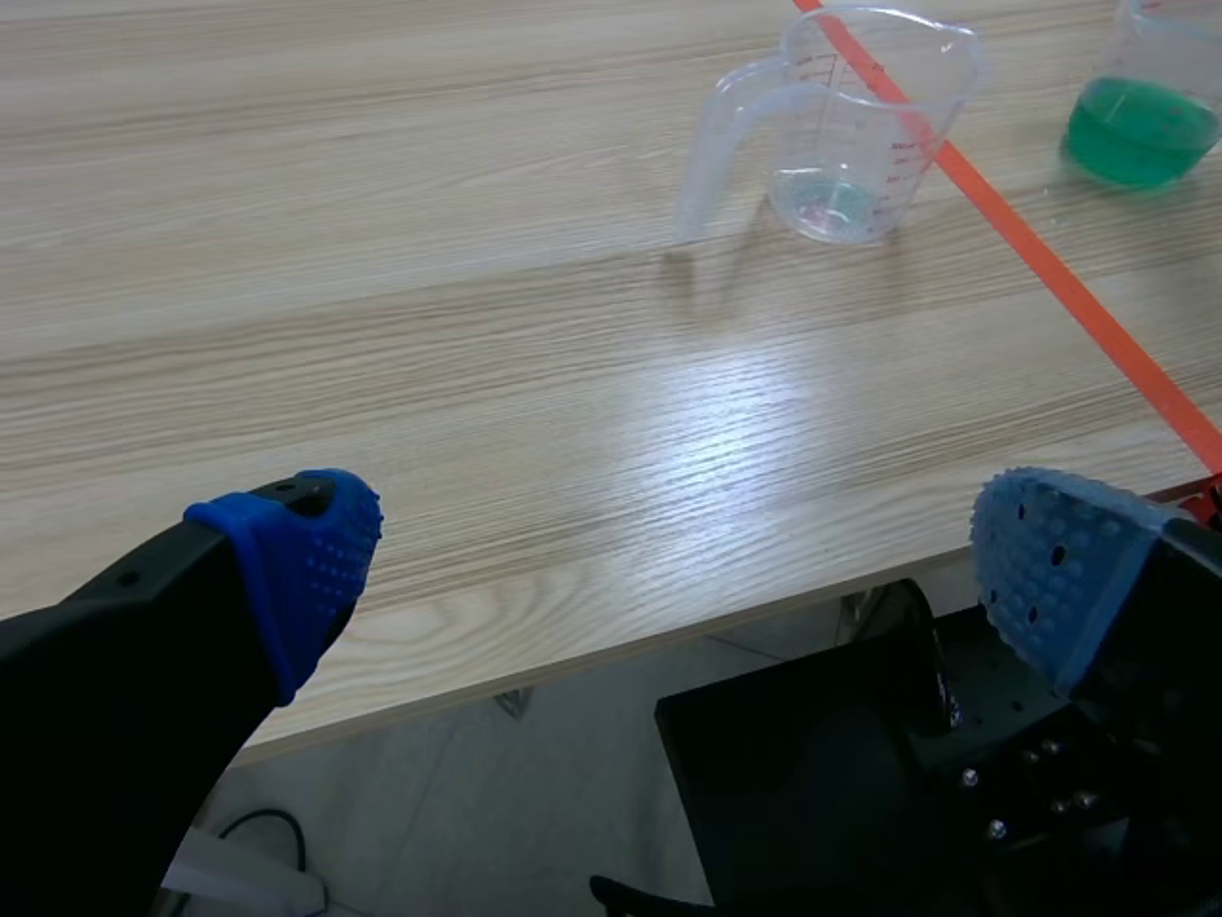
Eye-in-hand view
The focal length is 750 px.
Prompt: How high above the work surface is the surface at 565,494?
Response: 0.0 centimeters.

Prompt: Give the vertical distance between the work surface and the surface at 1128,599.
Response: 18.3 centimeters.

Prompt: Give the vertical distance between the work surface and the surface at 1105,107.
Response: 3.6 centimeters.

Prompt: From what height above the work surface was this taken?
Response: 25.7 centimeters.

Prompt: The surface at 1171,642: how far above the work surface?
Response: 18.5 centimeters.

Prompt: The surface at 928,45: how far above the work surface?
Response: 7.8 centimeters.

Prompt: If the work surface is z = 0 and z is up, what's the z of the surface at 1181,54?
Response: 7.2 centimeters.

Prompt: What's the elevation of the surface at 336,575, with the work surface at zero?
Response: 16.2 centimeters.

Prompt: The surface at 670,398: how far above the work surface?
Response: 0.0 centimeters.

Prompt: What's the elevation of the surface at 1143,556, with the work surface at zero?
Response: 18.7 centimeters.

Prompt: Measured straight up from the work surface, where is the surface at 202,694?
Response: 17.3 centimeters.

